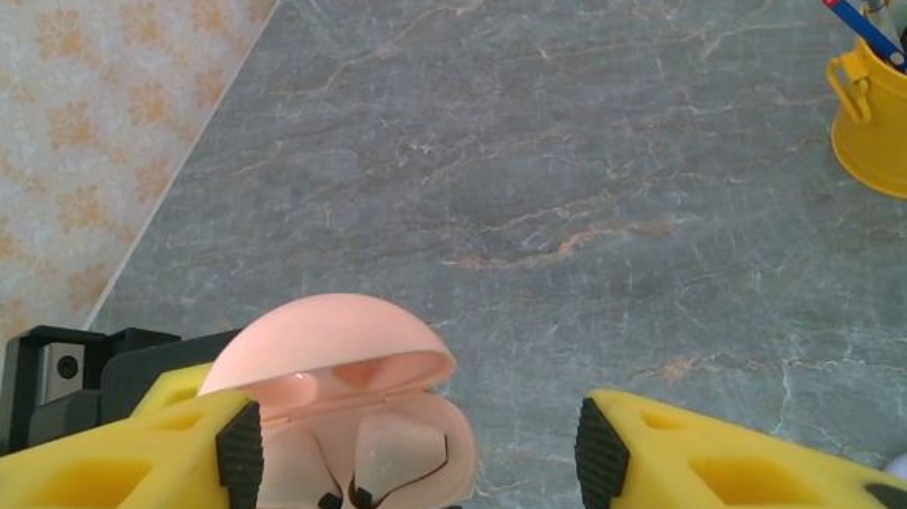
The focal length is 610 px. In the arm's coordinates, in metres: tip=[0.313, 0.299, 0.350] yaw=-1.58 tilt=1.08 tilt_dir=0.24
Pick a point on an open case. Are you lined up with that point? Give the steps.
Open case: at (426, 481)
Where the gripper would land if lowered straight down: (466, 439)
Offset right in the image: about -0.008 m
Offset up in the image: about -0.006 m
Image right, in the arm's axes = (cos(yaw), sin(yaw)) = (cos(-1.58), sin(-1.58)) = (-0.009, -1.000)
Image up, in the arm's axes = (-sin(yaw), cos(yaw)) = (1.000, -0.009)
Move = offset right * image right + offset up * image up = -0.008 * (-0.009, -1.000) + (-0.006) * (1.000, -0.009) = (-0.006, 0.008) m
Target = tip + move = (0.313, 0.299) + (-0.006, 0.008) = (0.307, 0.307) m
Distance to move = sqrt((-0.006)^2 + 0.008^2) = 0.010 m
Lined up (within 0.02 m)? 0.010 < 0.02, so yes
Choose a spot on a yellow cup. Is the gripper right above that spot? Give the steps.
Yellow cup: at (868, 117)
Where the gripper would land if lowered straight down: (466, 439)
Offset right in the image: about 0.161 m
Offset up in the image: about 0.193 m
Image right, in the arm's axes = (cos(yaw), sin(yaw)) = (cos(-1.58), sin(-1.58)) = (-0.009, -1.000)
Image up, in the arm's axes = (-sin(yaw), cos(yaw)) = (1.000, -0.009)
Move = offset right * image right + offset up * image up = 0.161 * (-0.009, -1.000) + 0.193 * (1.000, -0.009) = (0.192, -0.163) m
Target = tip + move = (0.313, 0.299) + (0.192, -0.163) = (0.505, 0.136) m
Distance to move = sqrt(0.192^2 + (-0.163)^2) = 0.252 m
Lined up (within 0.02 m)? 0.252 >= 0.02, so no
